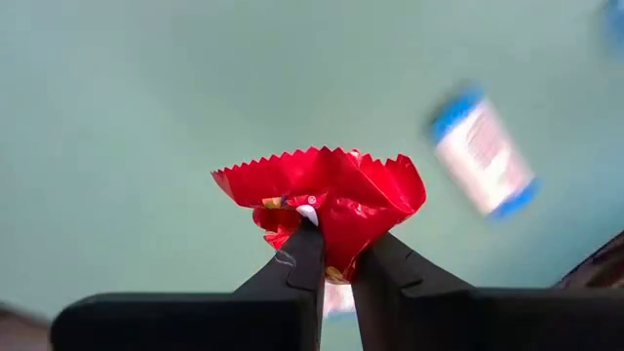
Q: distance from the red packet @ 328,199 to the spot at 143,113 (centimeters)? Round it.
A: ~16cm
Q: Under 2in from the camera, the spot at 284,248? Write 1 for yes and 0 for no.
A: 0
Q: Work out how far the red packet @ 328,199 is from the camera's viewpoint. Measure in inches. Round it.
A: ~3in
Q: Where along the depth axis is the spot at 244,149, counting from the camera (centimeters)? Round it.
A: ~21cm
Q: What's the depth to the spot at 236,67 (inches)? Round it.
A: ~7in
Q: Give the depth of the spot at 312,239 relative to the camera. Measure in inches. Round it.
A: ~3in
